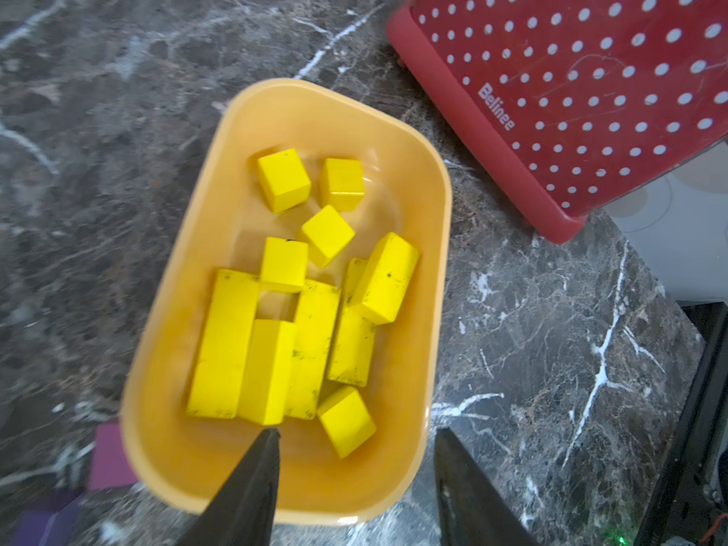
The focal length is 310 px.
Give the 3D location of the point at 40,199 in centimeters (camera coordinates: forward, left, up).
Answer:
(20.2, 22.2, 4.7)

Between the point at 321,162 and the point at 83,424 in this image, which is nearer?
the point at 83,424

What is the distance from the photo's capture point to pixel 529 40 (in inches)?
9.49

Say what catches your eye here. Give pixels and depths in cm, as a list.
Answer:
- bowl (444,198): 22.9 cm
- cubes (283,179): 22.6 cm

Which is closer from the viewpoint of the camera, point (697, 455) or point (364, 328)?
point (364, 328)

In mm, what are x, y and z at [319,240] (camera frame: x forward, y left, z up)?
(225, 34, 23)

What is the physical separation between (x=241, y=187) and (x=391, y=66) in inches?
8.24

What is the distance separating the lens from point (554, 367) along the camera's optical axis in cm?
31.0

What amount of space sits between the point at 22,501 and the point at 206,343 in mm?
124

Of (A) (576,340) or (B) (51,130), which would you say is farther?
(A) (576,340)

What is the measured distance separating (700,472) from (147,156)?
60.6cm

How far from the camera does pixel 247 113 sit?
202 mm

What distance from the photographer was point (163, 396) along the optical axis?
0.175 metres

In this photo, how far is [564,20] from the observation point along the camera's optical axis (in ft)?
0.730

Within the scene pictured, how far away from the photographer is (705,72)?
0.197 meters

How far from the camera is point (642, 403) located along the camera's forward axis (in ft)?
1.109

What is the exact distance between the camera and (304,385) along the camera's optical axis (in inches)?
8.48
